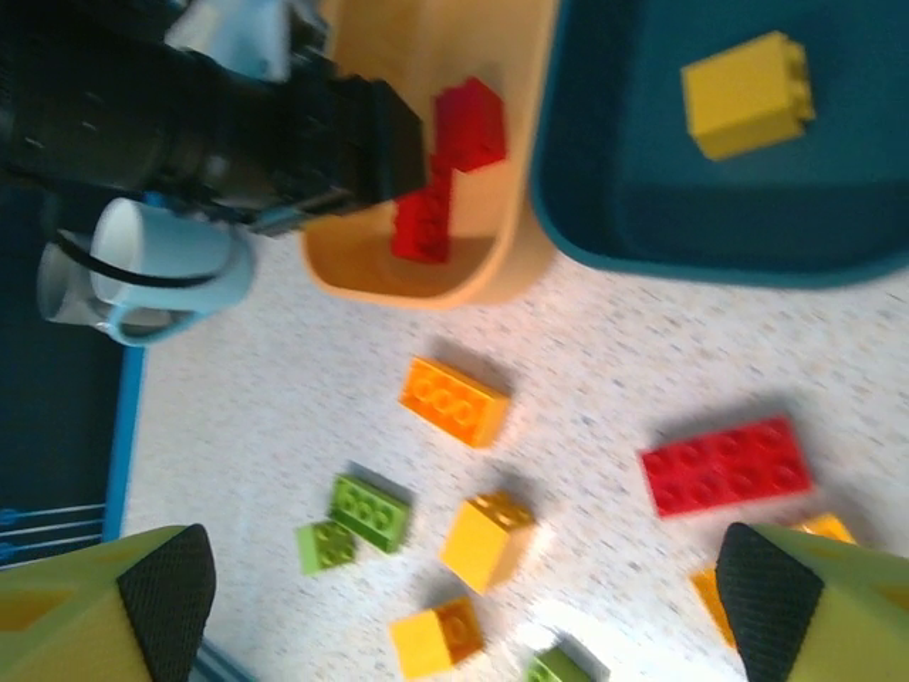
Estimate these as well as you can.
How distant is the orange tub near (428, 277) from the gripper fingertips?
(A) 14cm
(B) 28cm
(C) 4cm
(D) 7cm
B
From the wrist camera, does the teal tub near (668, 229) show up left or right of the gripper?
(A) left
(B) right
B
How far forward until the jaws are level with the teal tub near (668, 229)?
(A) 6cm
(B) 20cm
(C) 11cm
B
